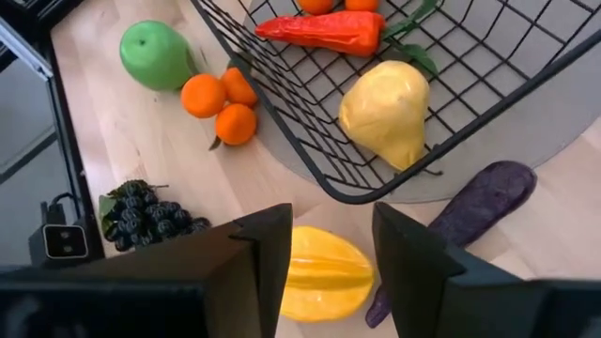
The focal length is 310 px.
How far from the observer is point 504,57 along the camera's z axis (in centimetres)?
26.7

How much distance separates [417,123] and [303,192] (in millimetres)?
124

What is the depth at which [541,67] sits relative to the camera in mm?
256

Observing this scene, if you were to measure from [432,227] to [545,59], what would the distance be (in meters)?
0.177

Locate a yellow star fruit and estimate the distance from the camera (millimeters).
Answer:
(319, 275), 204 millimeters

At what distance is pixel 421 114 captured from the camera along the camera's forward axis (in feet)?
0.726

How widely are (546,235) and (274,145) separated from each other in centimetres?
24.2

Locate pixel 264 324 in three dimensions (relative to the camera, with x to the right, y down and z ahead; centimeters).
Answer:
(-0.8, 3.8, 7.4)

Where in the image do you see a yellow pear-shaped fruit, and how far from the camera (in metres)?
(385, 112), 0.218 metres

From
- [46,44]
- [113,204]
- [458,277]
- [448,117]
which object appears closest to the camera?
[458,277]

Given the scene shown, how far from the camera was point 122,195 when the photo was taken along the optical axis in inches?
12.62

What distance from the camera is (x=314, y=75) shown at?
32.6 centimetres

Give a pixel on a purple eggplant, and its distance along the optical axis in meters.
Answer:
(470,211), 0.210 meters

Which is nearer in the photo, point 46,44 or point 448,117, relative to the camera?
point 448,117

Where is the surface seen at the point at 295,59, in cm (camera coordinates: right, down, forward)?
(-0.4, -12.1, 34.0)

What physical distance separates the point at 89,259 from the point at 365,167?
0.323m

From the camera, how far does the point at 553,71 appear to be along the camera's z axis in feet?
0.455

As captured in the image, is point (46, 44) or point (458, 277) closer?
point (458, 277)

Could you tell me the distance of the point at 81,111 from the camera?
0.441m

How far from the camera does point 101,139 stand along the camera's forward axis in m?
0.411

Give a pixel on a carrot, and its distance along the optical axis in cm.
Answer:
(323, 30), 30.1 cm
